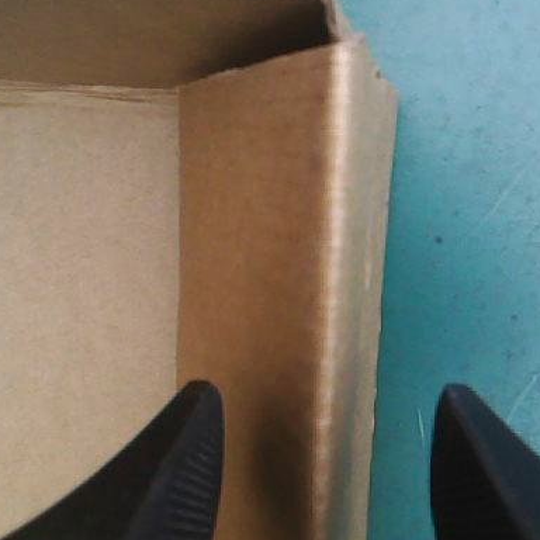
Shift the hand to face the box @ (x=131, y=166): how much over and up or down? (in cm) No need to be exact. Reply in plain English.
In the wrist camera view, aligning the jaws with the box takes a move of 6cm to the left and 2cm up.

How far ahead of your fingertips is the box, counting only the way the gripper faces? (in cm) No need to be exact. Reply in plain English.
The gripper's remaining advance to be level with the box is 10cm.

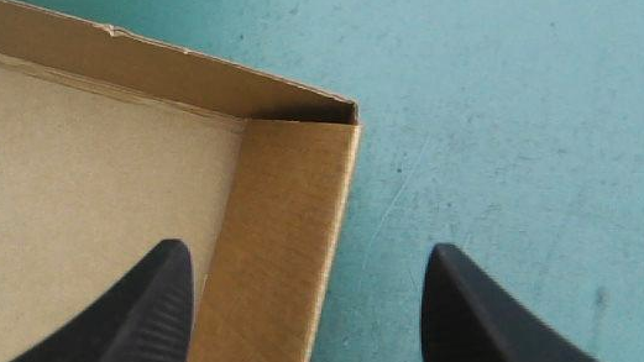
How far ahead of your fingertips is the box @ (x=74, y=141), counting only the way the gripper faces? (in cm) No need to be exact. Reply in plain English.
The gripper's remaining advance to be level with the box is 20cm.

